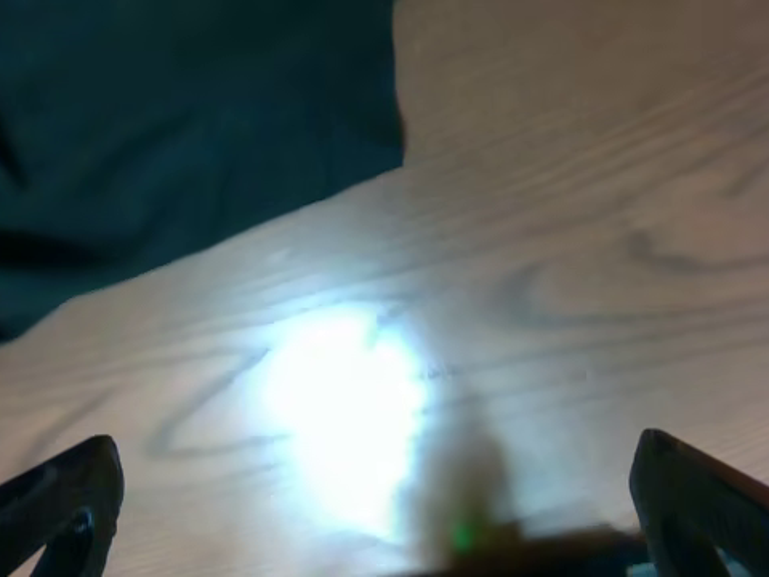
[INFO] sideways and up-down fingertip shift to the dark fabric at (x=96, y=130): 0.14 metres left, then 0.03 metres up.
[INFO] forward gap from fingertips along the tool axis to the dark fabric: 0.20 metres.
